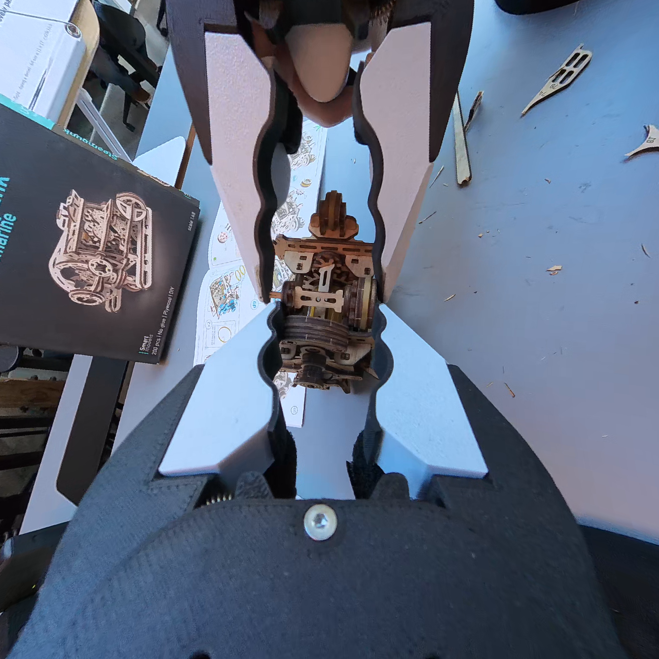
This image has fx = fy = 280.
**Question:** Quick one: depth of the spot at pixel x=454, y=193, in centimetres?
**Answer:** 19.7 centimetres.

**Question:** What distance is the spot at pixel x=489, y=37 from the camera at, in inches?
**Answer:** I'd say 8.3 inches.

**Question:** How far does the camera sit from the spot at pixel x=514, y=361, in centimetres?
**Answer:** It's roughly 15.8 centimetres from the lens.

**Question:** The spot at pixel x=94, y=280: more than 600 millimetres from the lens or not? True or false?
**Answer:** false

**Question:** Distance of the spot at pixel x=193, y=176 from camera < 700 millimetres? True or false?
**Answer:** true

